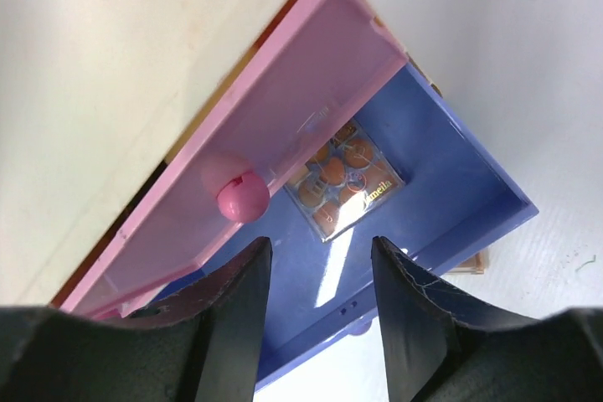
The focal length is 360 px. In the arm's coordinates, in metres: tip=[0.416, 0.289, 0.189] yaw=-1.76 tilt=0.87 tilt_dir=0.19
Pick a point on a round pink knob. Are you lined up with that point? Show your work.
Round pink knob: pixel (243, 197)
Going straight down, the gripper lands at: (376, 216)
Offset right in the image: about -0.017 m
Offset up in the image: about 0.021 m
Image right, in the arm's axes = (cos(yaw), sin(yaw)) = (cos(-1.76), sin(-1.76)) = (-0.188, -0.982)
Image up, in the arm's axes = (-sin(yaw), cos(yaw)) = (0.982, -0.188)
Move = offset right * image right + offset up * image up = -0.017 * (-0.188, -0.982) + 0.021 * (0.982, -0.188) = (0.024, 0.013) m
Target = tip + move = (0.416, 0.289) + (0.024, 0.013) = (0.440, 0.302) m
Length of the move = sqrt(0.024^2 + 0.013^2) = 0.027 m
Lined up (within 0.02 m)? 0.027 >= 0.02, so no
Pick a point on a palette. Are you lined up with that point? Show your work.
Palette: pixel (347, 180)
Going straight down, the gripper lands at: (376, 216)
Offset right in the image: about -0.018 m
Offset up in the image: about 0.022 m
Image right, in the arm's axes = (cos(yaw), sin(yaw)) = (cos(-1.76), sin(-1.76)) = (-0.188, -0.982)
Image up, in the arm's axes = (-sin(yaw), cos(yaw)) = (0.982, -0.188)
Move = offset right * image right + offset up * image up = -0.018 * (-0.188, -0.982) + 0.022 * (0.982, -0.188) = (0.025, 0.014) m
Target = tip + move = (0.416, 0.289) + (0.025, 0.014) = (0.441, 0.303) m
Length of the move = sqrt(0.025^2 + 0.014^2) = 0.029 m
Lined up (within 0.02 m)? 0.029 >= 0.02, so no
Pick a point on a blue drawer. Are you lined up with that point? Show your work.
Blue drawer: pixel (450, 161)
Going straight down, the gripper lands at: (376, 216)
Offset right in the image: about 0.043 m
Offset up in the image: about 0.034 m
Image right, in the arm's axes = (cos(yaw), sin(yaw)) = (cos(-1.76), sin(-1.76)) = (-0.188, -0.982)
Image up, in the arm's axes = (-sin(yaw), cos(yaw)) = (0.982, -0.188)
Move = offset right * image right + offset up * image up = 0.043 * (-0.188, -0.982) + 0.034 * (0.982, -0.188) = (0.025, -0.049) m
Target = tip + move = (0.416, 0.289) + (0.025, -0.049) = (0.441, 0.240) m
Length of the move = sqrt(0.025^2 + (-0.049)^2) = 0.055 m
Lined up (within 0.02 m)? 0.055 >= 0.02, so no
